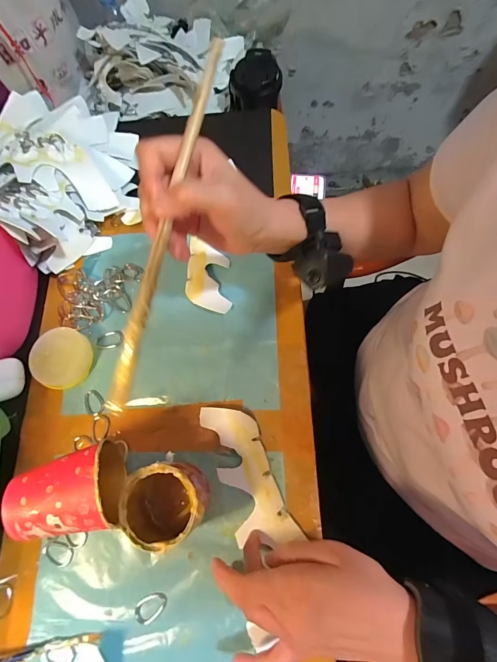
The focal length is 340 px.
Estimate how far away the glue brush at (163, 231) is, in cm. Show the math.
Edges: (215, 37), (113, 411)
True size across the view ≈ 27.9 cm
Size in pixels = √((215 − 113)² + (411 − 37)²) = 388 px
Depth = focal length × true size ÷ size in pixels = 340 × 27.9 ÷ 388 = 24.4 cm
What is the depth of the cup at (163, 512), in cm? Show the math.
Edges: (162, 461), (162, 552)
True size across the view ≈ 8.4 cm
Size in pixels = 552 − 461 = 91 px
Depth = focal length × true size ÷ size in pixels = 340 × 8.4 ÷ 91 = 31.4 cm
